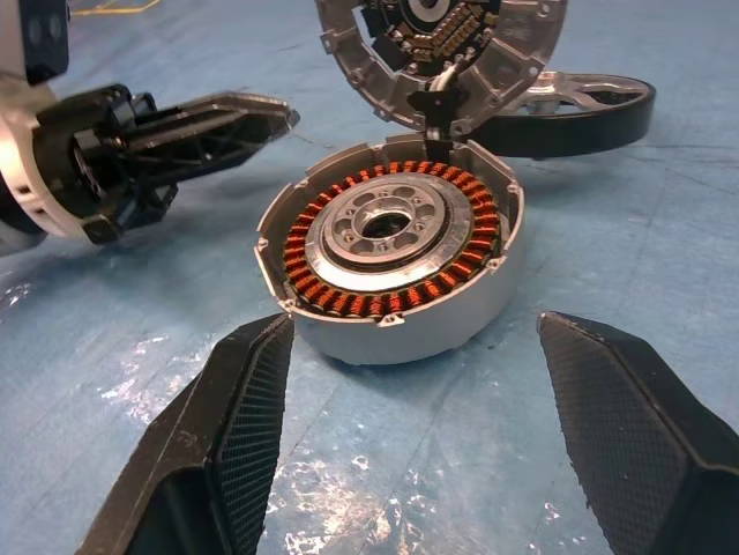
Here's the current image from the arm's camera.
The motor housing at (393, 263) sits 0.149 m from the camera.
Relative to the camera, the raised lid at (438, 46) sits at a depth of 0.163 m.
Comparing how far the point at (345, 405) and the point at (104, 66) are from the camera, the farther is the point at (104, 66).
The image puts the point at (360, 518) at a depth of 0.127 m.
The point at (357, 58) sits 0.180 m from the camera.
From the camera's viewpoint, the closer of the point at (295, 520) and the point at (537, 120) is the point at (295, 520).
